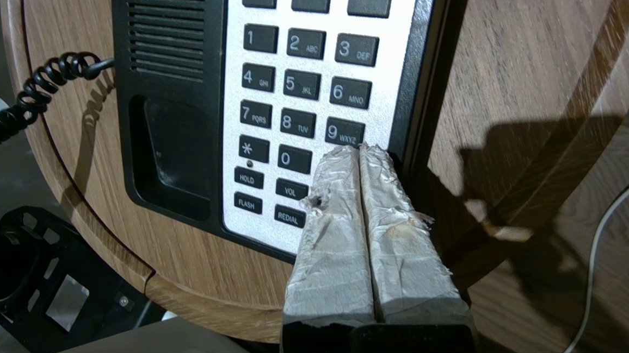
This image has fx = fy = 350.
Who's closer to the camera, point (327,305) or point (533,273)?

Point (327,305)

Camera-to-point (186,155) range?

18.5 centimetres

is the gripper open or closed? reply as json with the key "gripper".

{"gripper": "closed"}

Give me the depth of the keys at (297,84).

13.9 centimetres

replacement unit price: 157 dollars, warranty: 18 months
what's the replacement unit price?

the replacement unit price is 157 dollars.

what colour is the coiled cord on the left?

black

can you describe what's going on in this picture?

a desk phone with a number pad sits on a wooden table with a curved edge, with a coiled cord off to the left. the gripper's two fingers, wrapped in worn tape, reach in from the bottom over the lower part of the keypad. shadows fall across the wood on the right.

